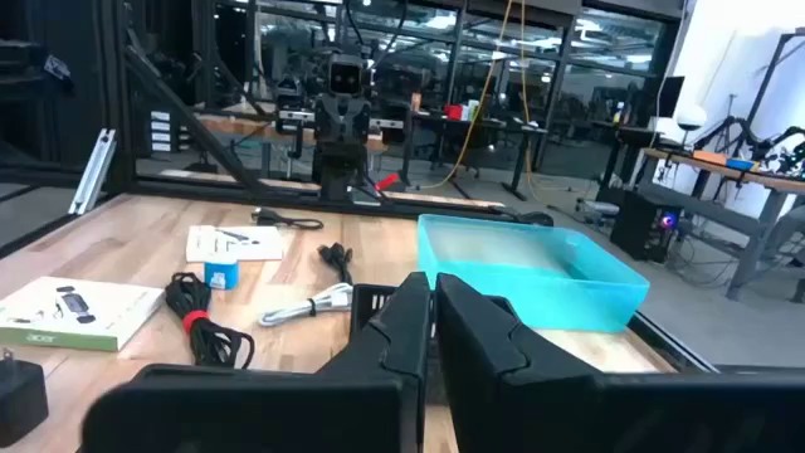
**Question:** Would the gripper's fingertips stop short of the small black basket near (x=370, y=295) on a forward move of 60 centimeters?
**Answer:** No

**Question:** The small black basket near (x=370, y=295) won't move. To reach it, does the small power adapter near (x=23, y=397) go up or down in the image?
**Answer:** Up

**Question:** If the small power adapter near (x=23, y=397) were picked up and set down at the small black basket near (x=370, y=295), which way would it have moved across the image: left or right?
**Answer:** Right

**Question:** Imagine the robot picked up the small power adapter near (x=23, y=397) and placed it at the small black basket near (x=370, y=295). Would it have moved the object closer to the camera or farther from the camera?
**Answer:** Farther

